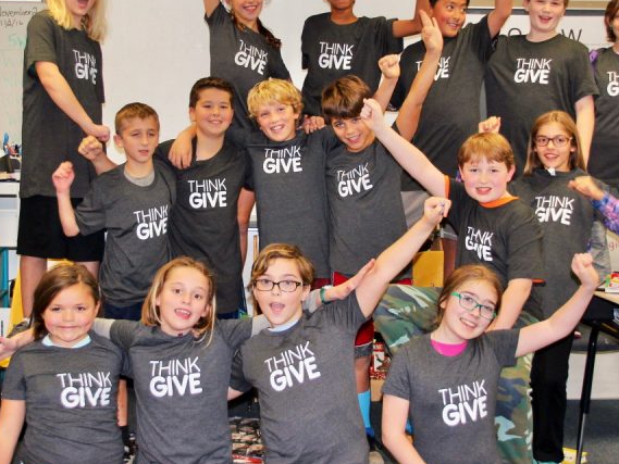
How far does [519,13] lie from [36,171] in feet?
8.77

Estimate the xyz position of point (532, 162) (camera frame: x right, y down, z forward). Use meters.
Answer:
(0.81, -0.25, 3.03)

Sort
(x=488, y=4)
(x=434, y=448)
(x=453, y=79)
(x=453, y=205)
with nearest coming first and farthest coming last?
(x=434, y=448) → (x=453, y=205) → (x=453, y=79) → (x=488, y=4)

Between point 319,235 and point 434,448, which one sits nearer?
point 434,448

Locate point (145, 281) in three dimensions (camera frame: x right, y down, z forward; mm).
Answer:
(-579, 176, 2906)

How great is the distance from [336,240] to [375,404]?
4.82ft

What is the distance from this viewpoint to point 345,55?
3.54 meters

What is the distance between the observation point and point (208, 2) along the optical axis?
11.0 feet

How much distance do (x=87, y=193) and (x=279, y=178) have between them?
2.28 ft

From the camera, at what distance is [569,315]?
2.30m

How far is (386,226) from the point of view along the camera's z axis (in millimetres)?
2882

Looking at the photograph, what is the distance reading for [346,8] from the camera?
358 centimetres

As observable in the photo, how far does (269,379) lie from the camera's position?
2279 mm

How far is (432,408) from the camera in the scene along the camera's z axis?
89.6 inches

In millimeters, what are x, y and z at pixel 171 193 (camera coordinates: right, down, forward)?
(-498, -137, 2970)

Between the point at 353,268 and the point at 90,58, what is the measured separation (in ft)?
4.25

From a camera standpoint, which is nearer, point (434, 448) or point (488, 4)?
point (434, 448)

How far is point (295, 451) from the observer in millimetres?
2215

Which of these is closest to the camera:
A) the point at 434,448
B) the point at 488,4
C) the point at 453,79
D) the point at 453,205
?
the point at 434,448

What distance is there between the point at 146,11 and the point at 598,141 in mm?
2306

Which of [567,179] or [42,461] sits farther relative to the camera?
[567,179]

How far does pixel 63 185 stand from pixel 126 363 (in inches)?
30.4

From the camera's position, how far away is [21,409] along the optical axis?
2.35m
